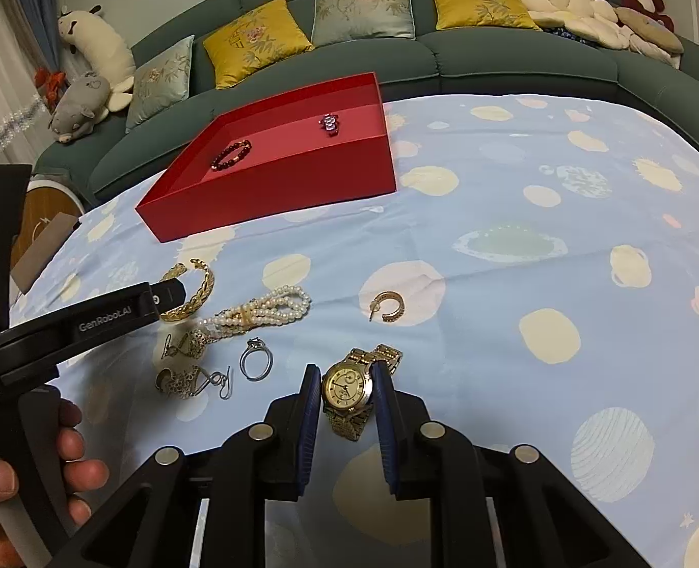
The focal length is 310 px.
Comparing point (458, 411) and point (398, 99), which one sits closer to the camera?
point (458, 411)

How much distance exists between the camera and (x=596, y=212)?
0.173 meters

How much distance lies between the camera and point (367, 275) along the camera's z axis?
0.611 feet

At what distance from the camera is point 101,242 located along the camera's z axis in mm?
345

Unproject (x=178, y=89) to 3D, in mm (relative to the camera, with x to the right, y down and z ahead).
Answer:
(-738, -850, 1023)

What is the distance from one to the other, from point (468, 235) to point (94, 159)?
1.534 meters

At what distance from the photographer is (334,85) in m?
0.363

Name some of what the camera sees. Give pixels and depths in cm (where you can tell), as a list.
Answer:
- gold watch (347, 385): 11.9 cm
- pearl bracelet (263, 309)

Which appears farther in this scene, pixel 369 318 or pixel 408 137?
pixel 408 137

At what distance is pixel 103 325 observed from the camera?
0.102 m

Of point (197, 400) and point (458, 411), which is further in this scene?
point (197, 400)

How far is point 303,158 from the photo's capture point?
211mm

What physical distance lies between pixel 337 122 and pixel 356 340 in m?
0.315

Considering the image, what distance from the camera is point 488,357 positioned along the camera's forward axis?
136mm

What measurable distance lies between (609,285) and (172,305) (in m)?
0.267

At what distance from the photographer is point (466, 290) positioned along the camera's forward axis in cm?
16.3

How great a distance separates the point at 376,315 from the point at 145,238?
0.951 ft

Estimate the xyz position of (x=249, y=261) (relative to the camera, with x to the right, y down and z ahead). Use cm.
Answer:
(-7.3, -1.7, 22.1)
